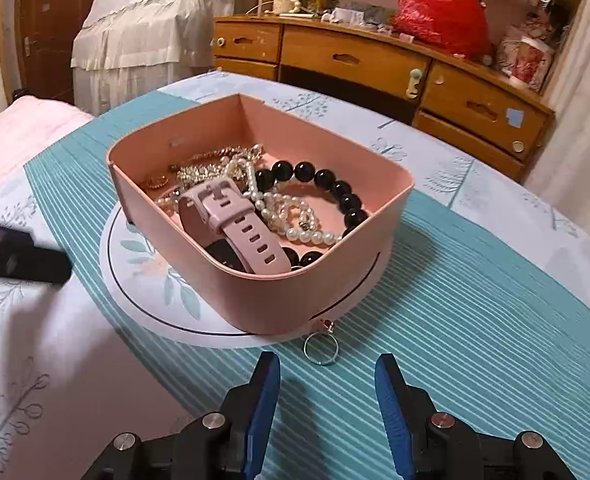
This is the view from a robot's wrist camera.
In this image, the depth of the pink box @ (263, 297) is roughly 118 mm.
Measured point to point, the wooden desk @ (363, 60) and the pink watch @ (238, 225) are 929 mm apart.
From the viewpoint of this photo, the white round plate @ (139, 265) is 164 mm away.
